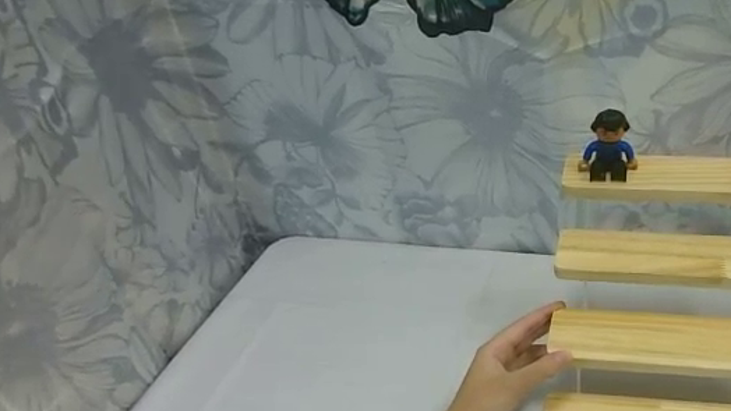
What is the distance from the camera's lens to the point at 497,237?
71.7 centimetres

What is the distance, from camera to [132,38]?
66.2 cm

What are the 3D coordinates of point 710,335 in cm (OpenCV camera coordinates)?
(24.6, 10.4, 42.6)

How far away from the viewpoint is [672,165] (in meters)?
0.467

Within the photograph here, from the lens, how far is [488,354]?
1.555ft

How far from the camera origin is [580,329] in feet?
1.537

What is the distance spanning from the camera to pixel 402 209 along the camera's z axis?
2.414 feet

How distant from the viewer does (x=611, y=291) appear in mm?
604

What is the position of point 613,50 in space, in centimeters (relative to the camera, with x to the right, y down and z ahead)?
(21.3, -15.4, 55.6)

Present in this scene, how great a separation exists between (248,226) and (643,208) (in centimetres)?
45.8

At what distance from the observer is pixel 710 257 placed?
0.438 m

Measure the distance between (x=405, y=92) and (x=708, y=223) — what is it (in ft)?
1.091

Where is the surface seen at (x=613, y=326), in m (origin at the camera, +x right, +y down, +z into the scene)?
(0.183, 0.100, 0.462)

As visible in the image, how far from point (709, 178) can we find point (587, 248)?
109mm

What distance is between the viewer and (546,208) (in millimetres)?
677
